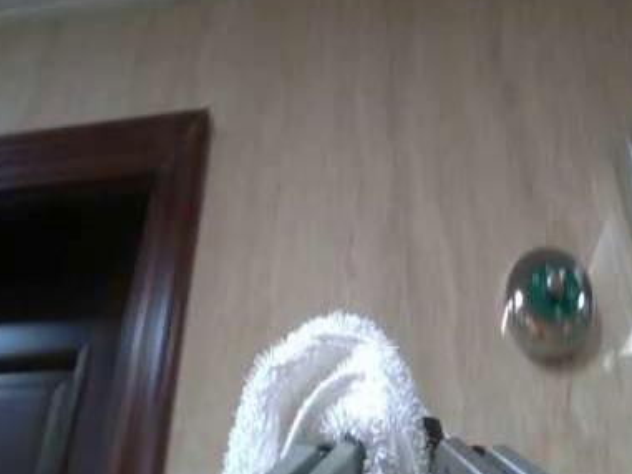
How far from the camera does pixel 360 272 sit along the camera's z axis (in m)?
0.60

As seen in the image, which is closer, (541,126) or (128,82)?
(541,126)

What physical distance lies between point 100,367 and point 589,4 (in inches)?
28.72

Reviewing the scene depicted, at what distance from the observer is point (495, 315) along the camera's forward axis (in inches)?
21.47

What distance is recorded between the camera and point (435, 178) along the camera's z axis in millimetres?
631

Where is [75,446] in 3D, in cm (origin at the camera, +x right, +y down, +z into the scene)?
(-28.4, 18.8, 66.0)

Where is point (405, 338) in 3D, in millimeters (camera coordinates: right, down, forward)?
(94, 80, 553)

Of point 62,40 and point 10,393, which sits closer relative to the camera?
point 10,393

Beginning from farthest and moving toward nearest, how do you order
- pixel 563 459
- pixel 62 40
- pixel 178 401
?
1. pixel 62 40
2. pixel 178 401
3. pixel 563 459

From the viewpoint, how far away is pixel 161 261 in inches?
24.43

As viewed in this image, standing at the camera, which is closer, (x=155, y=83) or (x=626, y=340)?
(x=626, y=340)

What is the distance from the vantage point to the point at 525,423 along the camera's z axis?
1.631 feet

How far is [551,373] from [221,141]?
0.45 meters

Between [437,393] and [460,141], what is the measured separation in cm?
24.5

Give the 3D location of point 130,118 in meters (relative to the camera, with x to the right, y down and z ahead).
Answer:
(-0.249, -0.120, 0.754)

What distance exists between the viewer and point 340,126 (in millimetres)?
690

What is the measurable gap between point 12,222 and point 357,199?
0.43 meters

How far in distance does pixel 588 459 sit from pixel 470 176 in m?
0.27

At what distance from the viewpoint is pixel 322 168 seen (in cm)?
66.7

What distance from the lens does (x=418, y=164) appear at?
0.64m

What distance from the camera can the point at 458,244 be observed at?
0.59 metres

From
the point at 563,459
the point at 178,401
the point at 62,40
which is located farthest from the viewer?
the point at 62,40

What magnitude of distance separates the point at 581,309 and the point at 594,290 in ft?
0.17
